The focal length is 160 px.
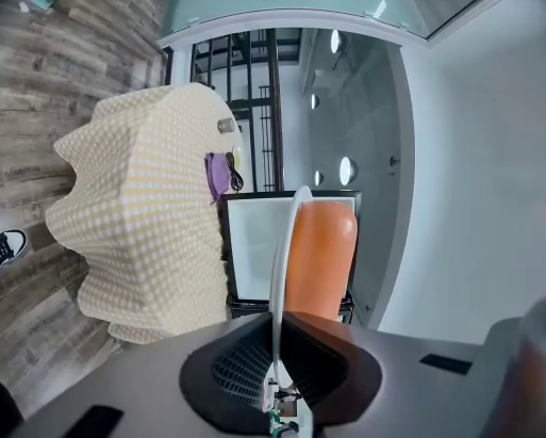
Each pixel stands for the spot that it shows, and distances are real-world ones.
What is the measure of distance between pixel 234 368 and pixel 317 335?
0.145ft

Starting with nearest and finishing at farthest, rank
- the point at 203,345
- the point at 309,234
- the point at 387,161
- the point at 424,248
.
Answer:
the point at 203,345
the point at 309,234
the point at 424,248
the point at 387,161

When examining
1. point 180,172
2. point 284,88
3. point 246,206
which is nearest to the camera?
point 180,172

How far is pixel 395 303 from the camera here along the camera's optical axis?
1351mm

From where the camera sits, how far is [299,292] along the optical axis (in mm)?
103

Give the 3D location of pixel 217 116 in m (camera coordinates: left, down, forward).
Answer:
(0.196, -0.365, 0.513)

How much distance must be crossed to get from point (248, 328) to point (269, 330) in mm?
21

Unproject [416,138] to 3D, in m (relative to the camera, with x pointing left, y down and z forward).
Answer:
(-1.168, -0.698, 0.990)

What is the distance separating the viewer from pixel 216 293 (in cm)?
45.8

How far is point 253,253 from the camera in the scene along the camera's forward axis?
708 millimetres

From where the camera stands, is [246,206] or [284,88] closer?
[246,206]

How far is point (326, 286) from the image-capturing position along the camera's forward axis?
0.338ft

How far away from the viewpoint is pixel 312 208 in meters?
0.107

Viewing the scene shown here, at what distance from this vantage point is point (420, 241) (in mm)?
1186

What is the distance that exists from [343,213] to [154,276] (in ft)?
0.988

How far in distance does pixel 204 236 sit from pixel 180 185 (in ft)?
0.512

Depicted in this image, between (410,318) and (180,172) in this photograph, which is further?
(410,318)

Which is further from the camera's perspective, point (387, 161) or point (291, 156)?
point (291, 156)

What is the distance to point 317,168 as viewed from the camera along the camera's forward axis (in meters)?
4.382

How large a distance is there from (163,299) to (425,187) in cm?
179.7

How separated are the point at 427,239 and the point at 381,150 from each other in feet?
6.204

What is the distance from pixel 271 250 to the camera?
2.319 ft

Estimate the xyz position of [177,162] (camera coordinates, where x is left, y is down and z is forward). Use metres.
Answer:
(0.204, -0.124, 0.312)
